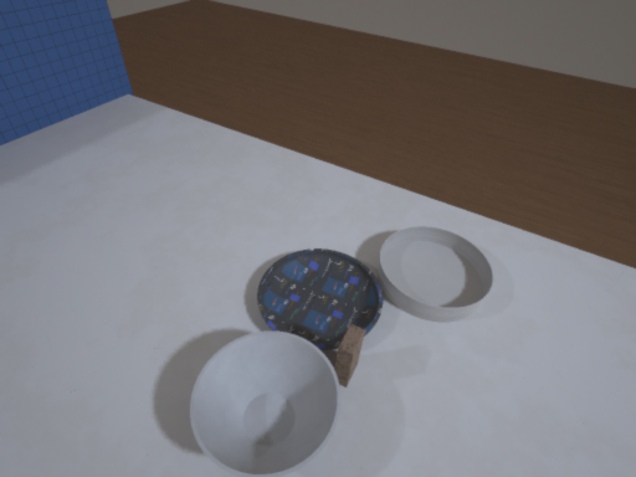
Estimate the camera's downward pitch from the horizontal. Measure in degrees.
43

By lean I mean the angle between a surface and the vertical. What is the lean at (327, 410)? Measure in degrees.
34

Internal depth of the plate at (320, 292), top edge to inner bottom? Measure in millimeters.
17

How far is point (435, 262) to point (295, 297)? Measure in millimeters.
193

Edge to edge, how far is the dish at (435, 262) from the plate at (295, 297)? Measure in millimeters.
7

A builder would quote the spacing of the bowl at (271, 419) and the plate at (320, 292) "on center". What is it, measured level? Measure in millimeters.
145

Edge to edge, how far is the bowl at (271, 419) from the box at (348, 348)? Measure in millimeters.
10

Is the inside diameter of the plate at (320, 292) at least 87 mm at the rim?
yes

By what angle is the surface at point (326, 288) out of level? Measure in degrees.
0

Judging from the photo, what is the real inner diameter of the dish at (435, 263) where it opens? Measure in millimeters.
135

